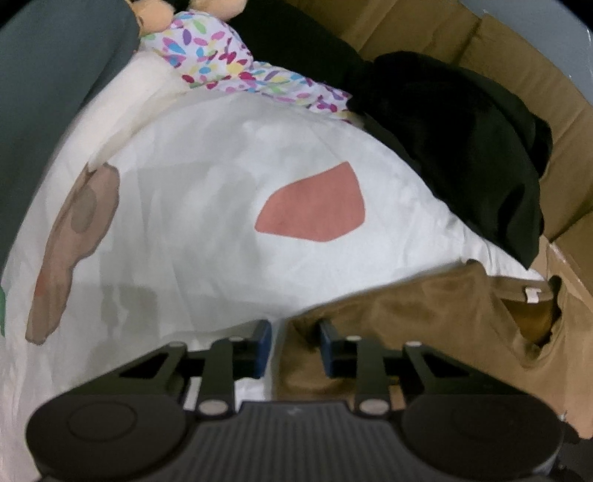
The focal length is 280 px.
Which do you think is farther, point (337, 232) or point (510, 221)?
point (510, 221)

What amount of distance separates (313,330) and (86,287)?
159 millimetres

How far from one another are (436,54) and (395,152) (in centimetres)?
18.1

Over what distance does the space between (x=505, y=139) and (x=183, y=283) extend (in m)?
0.31

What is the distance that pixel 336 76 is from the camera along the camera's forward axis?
27.3 cm

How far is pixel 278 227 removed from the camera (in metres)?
0.17

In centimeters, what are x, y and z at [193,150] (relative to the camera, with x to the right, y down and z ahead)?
(-7.0, -7.6, 16.8)

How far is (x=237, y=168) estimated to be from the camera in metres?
0.17

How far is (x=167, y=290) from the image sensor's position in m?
0.15

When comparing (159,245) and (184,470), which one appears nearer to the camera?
(184,470)

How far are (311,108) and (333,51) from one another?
0.12 m

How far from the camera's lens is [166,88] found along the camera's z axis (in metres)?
0.18

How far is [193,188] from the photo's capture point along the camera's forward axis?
0.534 feet

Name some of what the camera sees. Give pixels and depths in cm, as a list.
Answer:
- floral doll (211, 55): 22.4 cm
- white patterned bed sheet (222, 207): 16.4 cm

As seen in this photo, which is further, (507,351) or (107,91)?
(507,351)

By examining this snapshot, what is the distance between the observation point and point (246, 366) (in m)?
0.10

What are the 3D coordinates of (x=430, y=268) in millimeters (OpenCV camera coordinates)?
(113, 6, 208)

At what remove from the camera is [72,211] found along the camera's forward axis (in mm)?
146
